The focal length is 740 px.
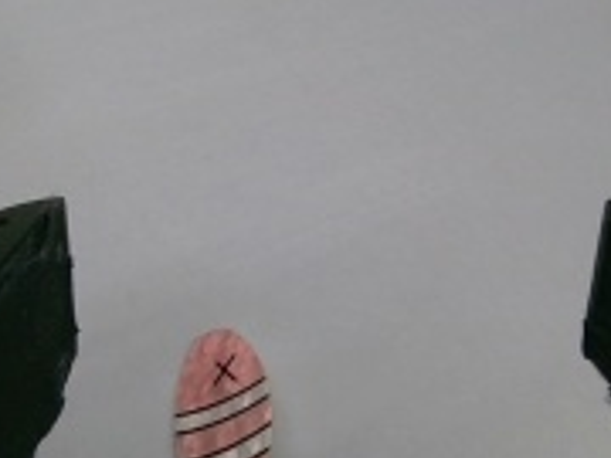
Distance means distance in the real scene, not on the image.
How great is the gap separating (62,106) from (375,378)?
4.72 inches

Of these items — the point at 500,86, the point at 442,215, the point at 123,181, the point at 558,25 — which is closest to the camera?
the point at 123,181

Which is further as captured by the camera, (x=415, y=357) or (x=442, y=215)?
(x=442, y=215)

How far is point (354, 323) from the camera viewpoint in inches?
7.80

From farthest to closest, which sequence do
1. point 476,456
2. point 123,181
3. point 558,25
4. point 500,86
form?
point 558,25, point 500,86, point 123,181, point 476,456

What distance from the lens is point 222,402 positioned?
0.169 meters

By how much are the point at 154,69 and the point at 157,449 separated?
0.414 ft

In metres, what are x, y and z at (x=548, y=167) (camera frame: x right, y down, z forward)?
(0.085, -0.021, 0.261)

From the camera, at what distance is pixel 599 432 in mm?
198

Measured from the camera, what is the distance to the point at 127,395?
0.168 meters

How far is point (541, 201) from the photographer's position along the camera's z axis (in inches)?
9.83

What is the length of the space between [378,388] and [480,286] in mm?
51

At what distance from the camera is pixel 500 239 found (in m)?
0.233

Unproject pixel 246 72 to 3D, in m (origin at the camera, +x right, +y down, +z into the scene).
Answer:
(-0.020, -0.052, 0.248)

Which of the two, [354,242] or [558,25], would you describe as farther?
[558,25]

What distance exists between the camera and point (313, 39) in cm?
27.0

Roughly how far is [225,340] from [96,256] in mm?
41

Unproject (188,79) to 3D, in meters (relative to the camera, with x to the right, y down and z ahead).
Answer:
(-0.038, -0.048, 0.239)

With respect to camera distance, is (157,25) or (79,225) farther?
(157,25)

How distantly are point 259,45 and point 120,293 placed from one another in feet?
0.375

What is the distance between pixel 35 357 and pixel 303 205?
139 mm

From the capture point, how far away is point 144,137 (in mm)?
218

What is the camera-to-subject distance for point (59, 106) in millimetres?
216
